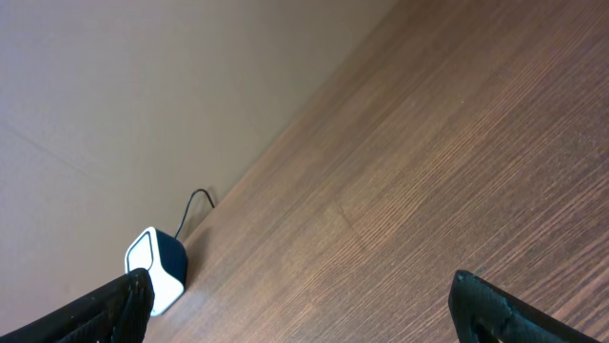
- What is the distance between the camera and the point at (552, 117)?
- 23.4 centimetres
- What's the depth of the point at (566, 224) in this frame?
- 18.7 centimetres
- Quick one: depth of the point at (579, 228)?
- 18.2 centimetres
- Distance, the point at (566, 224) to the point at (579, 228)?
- 0.6 centimetres
